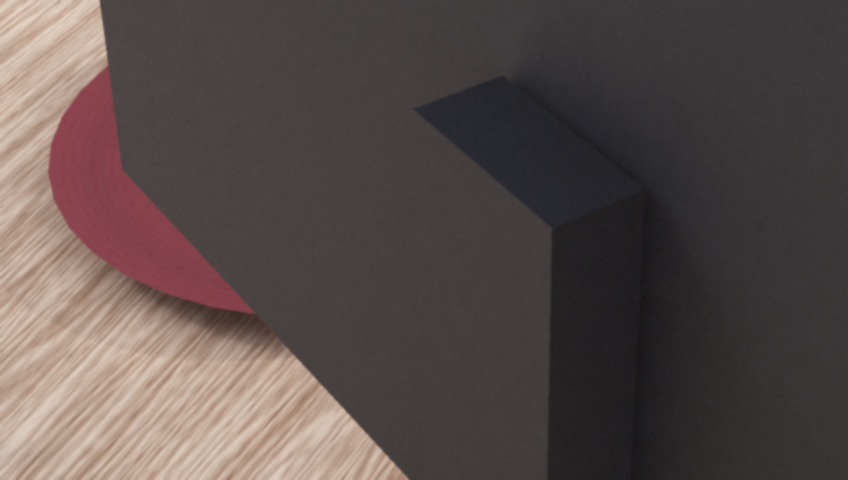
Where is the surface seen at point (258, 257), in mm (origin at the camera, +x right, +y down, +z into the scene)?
(-53, 6, 683)

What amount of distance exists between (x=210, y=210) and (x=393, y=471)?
5.69 inches

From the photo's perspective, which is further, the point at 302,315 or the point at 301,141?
the point at 302,315

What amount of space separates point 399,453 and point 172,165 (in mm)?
146

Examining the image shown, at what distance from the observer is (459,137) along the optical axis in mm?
478

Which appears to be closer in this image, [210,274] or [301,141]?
[301,141]

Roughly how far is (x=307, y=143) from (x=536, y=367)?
0.159 meters

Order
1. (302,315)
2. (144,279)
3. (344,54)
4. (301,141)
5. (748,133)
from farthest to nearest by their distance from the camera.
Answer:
1. (144,279)
2. (302,315)
3. (301,141)
4. (344,54)
5. (748,133)

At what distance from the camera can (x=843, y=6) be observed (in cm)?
38.3

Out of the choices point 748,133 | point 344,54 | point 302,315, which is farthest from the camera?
point 302,315

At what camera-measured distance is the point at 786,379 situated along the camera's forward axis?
442 millimetres

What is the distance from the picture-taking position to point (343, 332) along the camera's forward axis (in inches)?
25.33

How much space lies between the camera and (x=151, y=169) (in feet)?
2.439

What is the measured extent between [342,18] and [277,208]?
0.104 meters

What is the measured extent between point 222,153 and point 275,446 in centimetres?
16.8

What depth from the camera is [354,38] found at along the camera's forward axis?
564 mm

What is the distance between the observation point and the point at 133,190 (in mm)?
925

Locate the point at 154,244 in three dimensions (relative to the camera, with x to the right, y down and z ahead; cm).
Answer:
(-11.3, 0.2, 89.1)

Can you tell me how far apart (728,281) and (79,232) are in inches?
19.35

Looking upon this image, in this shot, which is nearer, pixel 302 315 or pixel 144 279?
pixel 302 315

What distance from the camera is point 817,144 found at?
405mm

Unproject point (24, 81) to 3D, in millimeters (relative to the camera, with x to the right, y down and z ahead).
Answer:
(-191, -76, 1014)

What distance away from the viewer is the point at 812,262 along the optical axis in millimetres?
420
